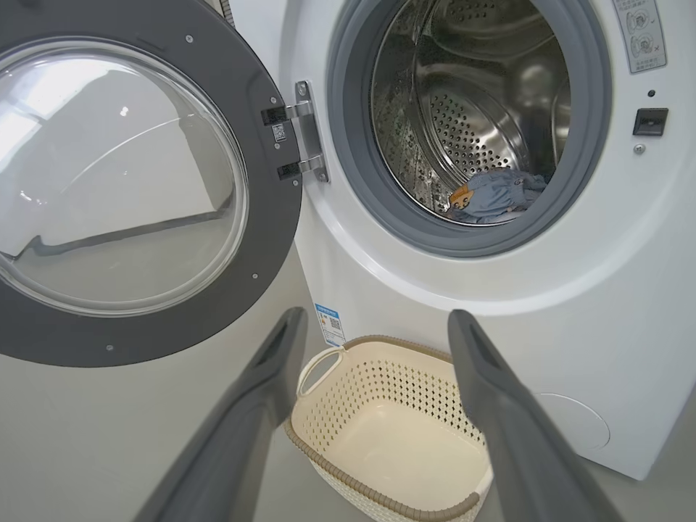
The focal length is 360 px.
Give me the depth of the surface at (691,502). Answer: Roughly 38.6 cm.
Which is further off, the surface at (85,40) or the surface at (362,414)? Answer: The surface at (362,414).
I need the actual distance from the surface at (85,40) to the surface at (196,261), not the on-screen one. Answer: Roughly 26.0 cm.
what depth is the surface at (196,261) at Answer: Roughly 47.8 cm.
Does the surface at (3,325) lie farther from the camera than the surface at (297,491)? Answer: No.
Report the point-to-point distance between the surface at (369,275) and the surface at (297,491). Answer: Roughly 32.6 cm.
